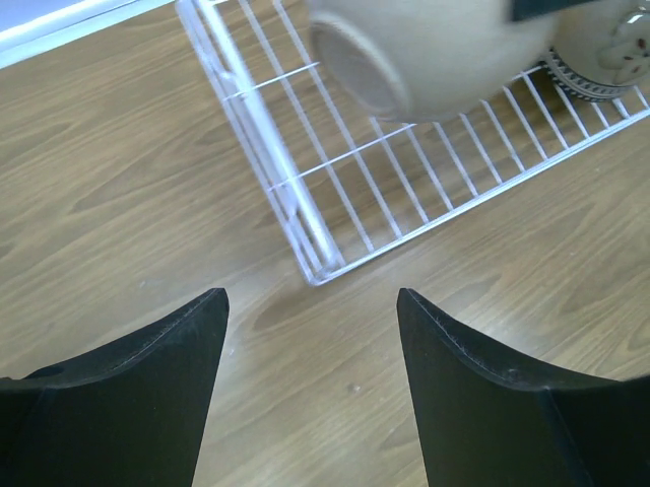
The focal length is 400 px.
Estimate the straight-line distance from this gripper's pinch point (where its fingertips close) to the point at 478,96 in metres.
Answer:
0.113

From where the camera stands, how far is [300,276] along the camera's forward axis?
0.356m

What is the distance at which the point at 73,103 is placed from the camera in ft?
1.161

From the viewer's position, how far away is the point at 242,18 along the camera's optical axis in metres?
0.390

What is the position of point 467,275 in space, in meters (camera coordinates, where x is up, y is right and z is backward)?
(-0.026, 0.133, -0.378)

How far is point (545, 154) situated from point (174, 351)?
42.5 cm

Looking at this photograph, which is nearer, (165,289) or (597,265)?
(165,289)

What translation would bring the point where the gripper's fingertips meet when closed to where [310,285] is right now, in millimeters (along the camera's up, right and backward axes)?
(-14, -9, -205)

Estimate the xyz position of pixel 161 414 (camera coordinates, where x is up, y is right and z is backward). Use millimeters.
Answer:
(-39, -39, -94)

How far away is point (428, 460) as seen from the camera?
0.365ft

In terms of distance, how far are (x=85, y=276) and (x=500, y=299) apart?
37.2 cm

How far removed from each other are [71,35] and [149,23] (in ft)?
0.235

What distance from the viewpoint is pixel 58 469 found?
0.204 ft

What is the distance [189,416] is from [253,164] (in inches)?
11.26

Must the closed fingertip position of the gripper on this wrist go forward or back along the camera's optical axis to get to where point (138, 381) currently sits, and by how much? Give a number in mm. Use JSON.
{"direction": "back", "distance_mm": 67}

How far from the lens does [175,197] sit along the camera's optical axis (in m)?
0.353

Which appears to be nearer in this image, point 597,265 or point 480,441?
point 480,441

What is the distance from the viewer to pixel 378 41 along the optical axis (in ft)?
0.502

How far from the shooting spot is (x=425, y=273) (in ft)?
1.221

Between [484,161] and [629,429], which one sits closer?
[629,429]

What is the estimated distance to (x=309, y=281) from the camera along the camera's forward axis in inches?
13.90

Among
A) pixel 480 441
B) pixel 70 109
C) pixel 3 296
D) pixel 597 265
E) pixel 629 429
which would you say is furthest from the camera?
pixel 597 265

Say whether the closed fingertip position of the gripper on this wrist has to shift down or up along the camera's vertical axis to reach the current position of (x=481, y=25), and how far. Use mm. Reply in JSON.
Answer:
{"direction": "up", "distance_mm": 101}

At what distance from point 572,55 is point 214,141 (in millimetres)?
326

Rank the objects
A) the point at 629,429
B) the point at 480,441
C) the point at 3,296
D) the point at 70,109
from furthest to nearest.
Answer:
the point at 70,109 → the point at 3,296 → the point at 480,441 → the point at 629,429

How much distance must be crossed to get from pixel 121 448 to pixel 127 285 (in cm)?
29.0

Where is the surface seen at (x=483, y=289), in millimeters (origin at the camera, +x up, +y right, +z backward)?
(-39, 149, -378)
